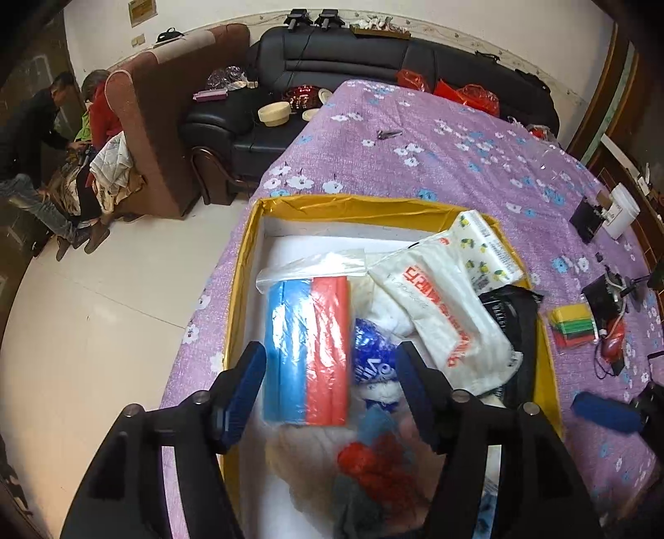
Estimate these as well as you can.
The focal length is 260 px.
the spot at pixel (383, 71) range from camera ... 0.963 m
line length the spot at pixel (193, 89) to the spot at pixel (410, 225) ... 1.295 m
the spot at pixel (535, 183) distance from viewpoint ... 0.328 m
less depth (the spot at pixel (193, 89) vs the spot at pixel (410, 225)) ... the spot at pixel (410, 225)
camera-to-spot at pixel (323, 309) distance ... 0.136 m
estimated depth of the spot at pixel (204, 431) ... 0.060 m
the spot at pixel (512, 357) camera range ... 0.119 m
